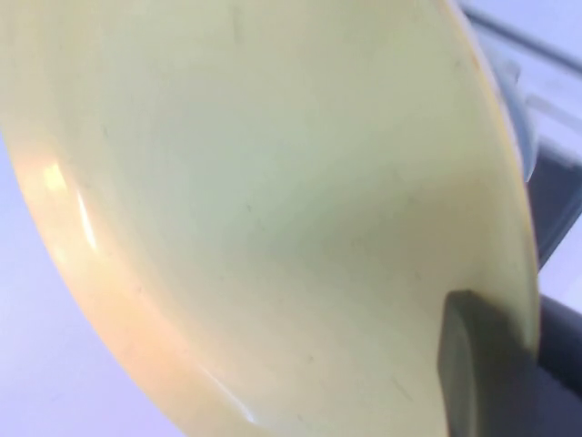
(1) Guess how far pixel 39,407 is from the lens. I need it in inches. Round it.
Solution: 18 in
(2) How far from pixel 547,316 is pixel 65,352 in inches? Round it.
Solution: 18 in
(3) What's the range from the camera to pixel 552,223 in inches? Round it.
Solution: 19 in
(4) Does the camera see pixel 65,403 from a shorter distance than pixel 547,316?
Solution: No
